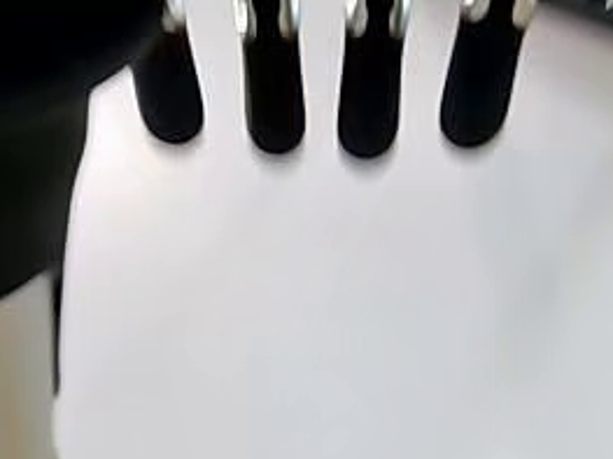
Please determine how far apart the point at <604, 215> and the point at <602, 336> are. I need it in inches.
Roughly 2.7 inches.
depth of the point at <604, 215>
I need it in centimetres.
Roughly 41.7 centimetres.
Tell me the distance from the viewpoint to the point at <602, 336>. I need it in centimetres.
Roughly 39.3 centimetres.
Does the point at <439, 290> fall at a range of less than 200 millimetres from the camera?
Nope.
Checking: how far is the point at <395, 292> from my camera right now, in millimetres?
Roughly 456 millimetres.
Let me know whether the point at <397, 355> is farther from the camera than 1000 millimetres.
Nope.
